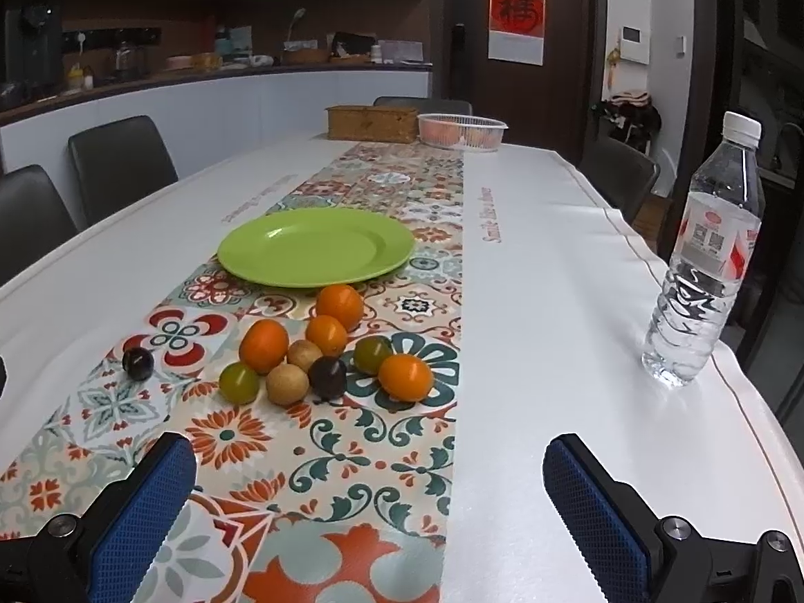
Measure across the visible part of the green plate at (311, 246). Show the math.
Physical size ≈ 21.8 cm
Opposite edges: (218, 247), (413, 247)
Size in the image = 413 - 218 = 195 px
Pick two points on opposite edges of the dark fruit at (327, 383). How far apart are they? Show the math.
Physical size ≈ 2.9 cm
Opposite edges: (327, 356), (327, 400)
Size in the image = 400 - 356 = 44 px
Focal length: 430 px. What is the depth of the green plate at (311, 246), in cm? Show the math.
Depth = focal length * physical size / size in the image = 430 * 21.8 / 195 = 48.1 cm
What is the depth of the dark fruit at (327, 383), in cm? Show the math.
Depth = focal length * physical size / size in the image = 430 * 2.9 / 44 = 28.3 cm
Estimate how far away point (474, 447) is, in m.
0.252
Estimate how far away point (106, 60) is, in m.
1.363
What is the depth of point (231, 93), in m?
1.744
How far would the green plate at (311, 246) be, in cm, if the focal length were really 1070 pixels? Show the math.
Depth = focal length * physical size / size in the image = 1070 * 21.8 / 195 = 119.6 cm
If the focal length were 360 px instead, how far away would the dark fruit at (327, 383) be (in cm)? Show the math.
Depth = focal length * physical size / size in the image = 360 * 2.9 / 44 = 23.7 cm
